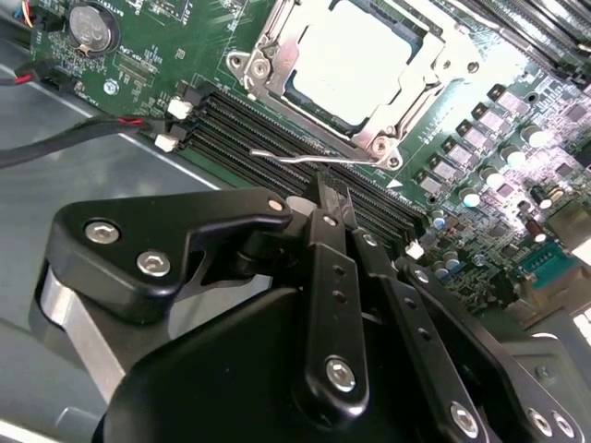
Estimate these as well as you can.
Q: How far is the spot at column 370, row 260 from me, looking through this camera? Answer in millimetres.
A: 114 mm
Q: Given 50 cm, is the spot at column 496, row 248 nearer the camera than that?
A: Yep
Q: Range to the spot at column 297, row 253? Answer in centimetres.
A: 11.2 cm
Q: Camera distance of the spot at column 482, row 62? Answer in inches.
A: 6.3 in
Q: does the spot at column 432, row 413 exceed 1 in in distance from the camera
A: Yep
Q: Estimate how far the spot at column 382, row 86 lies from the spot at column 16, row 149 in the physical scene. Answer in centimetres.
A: 14.9 cm
